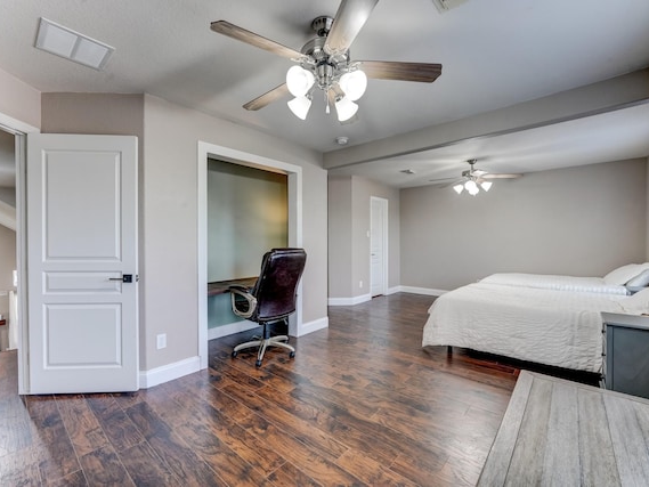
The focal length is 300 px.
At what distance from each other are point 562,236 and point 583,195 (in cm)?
70

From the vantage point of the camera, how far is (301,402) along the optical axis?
2.25 m

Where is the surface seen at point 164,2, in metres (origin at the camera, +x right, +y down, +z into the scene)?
(-0.82, -1.24, 1.49)

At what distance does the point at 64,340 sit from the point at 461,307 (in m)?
3.56

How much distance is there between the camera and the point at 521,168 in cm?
503

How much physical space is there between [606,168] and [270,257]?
17.6ft

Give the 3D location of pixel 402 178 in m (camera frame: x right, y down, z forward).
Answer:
(1.46, -1.23, 5.70)

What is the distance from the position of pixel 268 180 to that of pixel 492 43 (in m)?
3.15

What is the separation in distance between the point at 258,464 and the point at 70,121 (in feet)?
9.47

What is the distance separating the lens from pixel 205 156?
2.80 meters

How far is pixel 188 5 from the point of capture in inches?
59.5

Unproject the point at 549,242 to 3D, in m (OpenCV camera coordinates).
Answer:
(3.83, -0.02, 5.24)

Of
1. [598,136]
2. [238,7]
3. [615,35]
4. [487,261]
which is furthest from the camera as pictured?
[487,261]

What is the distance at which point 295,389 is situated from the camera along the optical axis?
2430mm

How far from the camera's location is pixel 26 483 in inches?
56.9

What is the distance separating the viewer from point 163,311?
255 cm

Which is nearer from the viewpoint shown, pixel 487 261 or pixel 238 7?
pixel 238 7

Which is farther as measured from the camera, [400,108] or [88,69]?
[400,108]

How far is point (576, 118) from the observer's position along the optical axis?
254cm

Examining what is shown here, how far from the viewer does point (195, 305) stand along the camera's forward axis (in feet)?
9.08

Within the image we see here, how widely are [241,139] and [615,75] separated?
315 cm

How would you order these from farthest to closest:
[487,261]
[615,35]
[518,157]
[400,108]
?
1. [487,261]
2. [518,157]
3. [400,108]
4. [615,35]

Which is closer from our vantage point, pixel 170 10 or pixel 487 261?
pixel 170 10
